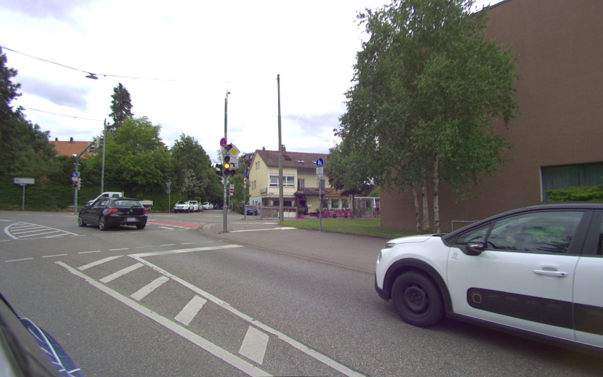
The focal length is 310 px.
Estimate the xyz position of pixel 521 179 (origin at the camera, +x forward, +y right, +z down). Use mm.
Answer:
(13127, 9405, -329)

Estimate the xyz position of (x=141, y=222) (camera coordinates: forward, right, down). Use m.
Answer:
(12.98, -6.45, 1.41)

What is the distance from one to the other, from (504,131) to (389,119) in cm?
706

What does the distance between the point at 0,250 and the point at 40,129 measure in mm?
59579

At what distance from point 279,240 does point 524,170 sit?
10.5 metres

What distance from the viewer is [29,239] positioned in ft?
35.1

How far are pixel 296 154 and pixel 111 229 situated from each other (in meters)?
41.3

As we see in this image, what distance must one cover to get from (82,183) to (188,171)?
16.3m

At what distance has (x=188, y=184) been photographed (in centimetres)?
4627

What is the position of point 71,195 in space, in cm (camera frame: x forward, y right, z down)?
(3285, -2364, 83)

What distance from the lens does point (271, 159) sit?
4766 cm

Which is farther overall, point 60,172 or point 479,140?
point 60,172

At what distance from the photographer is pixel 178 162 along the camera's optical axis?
49.3m

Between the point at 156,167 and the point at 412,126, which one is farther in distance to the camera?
the point at 156,167

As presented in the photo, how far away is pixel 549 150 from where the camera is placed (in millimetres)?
12450

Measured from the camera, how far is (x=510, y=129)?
1350 centimetres

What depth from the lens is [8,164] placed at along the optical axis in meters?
31.0

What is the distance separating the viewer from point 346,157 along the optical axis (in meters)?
13.6

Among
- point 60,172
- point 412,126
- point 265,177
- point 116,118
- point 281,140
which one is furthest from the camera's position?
point 116,118

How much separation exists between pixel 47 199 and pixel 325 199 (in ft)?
114

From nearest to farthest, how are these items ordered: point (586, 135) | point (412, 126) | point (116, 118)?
point (412, 126), point (586, 135), point (116, 118)

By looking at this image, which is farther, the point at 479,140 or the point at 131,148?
the point at 131,148

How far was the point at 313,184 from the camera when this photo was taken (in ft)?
161
